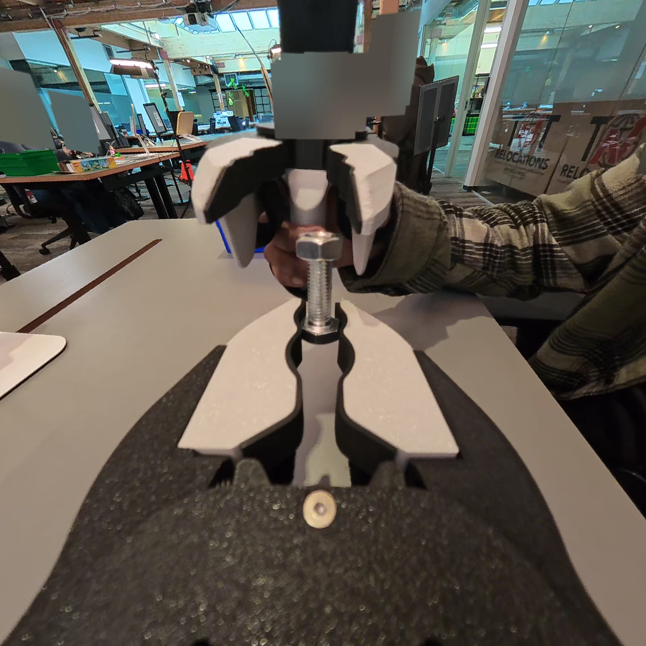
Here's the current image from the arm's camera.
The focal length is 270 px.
Prompt: How far does pixel (229,302) lie from the point of view of this shot?
A: 23.6 inches B: 15.0 inches C: 37.2 inches
Response: B

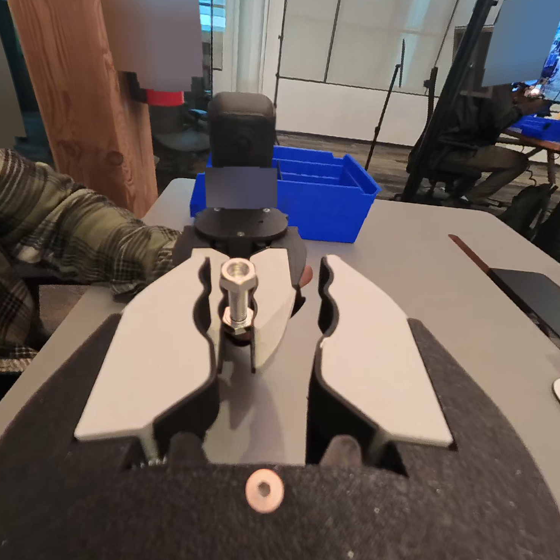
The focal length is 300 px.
Prompt: How far does pixel (244,293) lie from the point of view of this shot?
A: 1.4 inches B: 0.7 inches C: 2.9 inches D: 6.0 inches
Response: D

